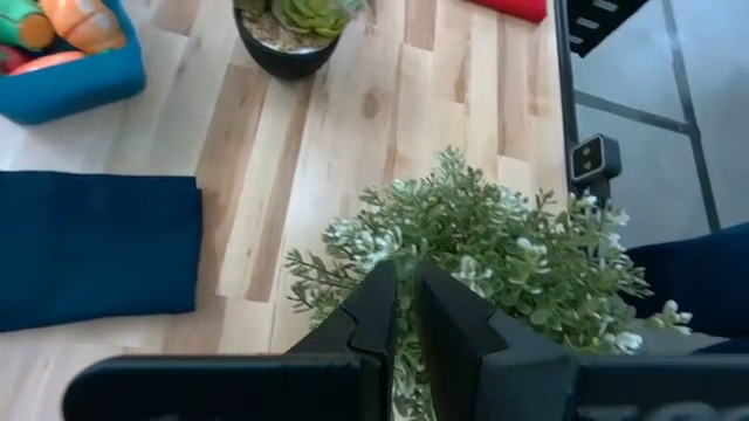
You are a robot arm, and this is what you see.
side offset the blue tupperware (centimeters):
26 left
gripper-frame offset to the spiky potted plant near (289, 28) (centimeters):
9 left, 10 up, 28 forward
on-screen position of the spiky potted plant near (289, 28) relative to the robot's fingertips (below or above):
above
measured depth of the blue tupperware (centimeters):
30
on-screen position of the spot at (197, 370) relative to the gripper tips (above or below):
below
